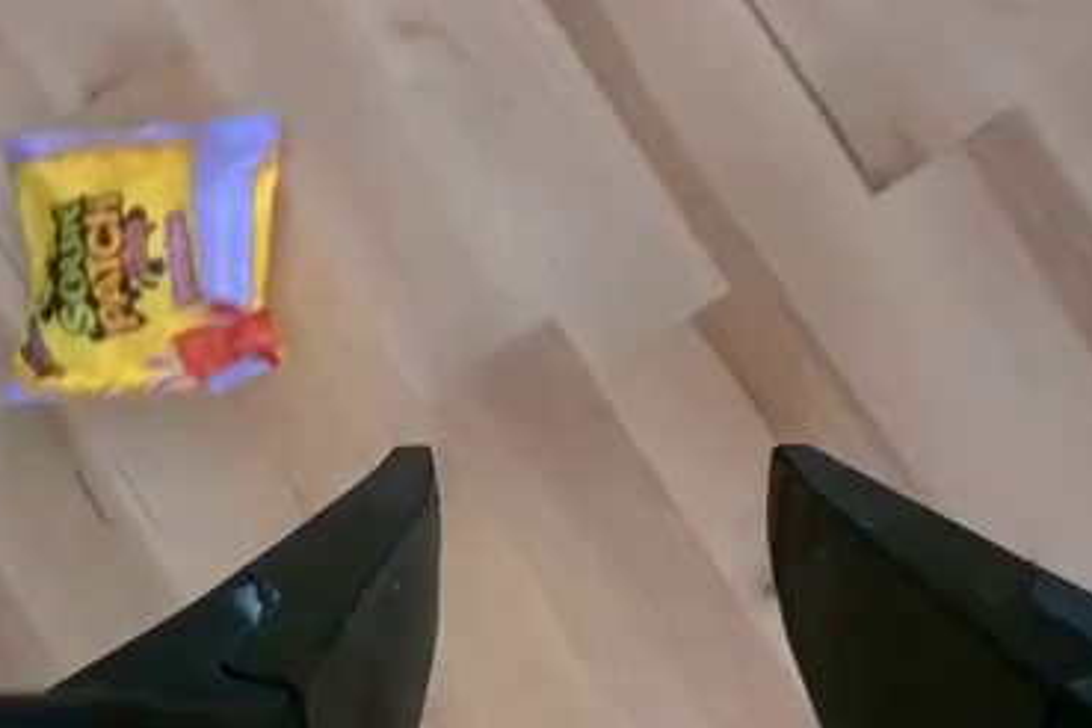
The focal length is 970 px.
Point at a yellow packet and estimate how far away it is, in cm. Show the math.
Position in the image: (143, 202)
Edges: (142, 128), (142, 389)
Size in the image = 389 - 128 = 261 px
True size ≈ 7.0 cm
Depth = focal length · true size / size in the image = 970 · 7.0 / 261 = 26.0 cm
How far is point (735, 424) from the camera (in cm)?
25.8
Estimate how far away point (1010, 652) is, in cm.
6.4
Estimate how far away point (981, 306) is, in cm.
24.9
